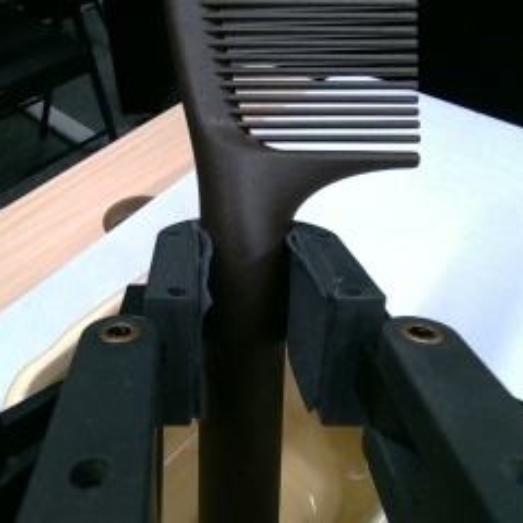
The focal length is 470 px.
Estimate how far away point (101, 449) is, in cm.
5.2
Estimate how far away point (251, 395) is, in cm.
10.4
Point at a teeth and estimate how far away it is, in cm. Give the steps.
Pixel: (314, 59)
Opposite edges: (219, 75), (415, 75)
Apparent size = 415 - 219 = 196 px
Actual size ≈ 4.4 cm
Depth = focal length · actual size / apparent size = 470 · 4.4 / 196 = 10.6 cm
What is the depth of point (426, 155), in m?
0.349
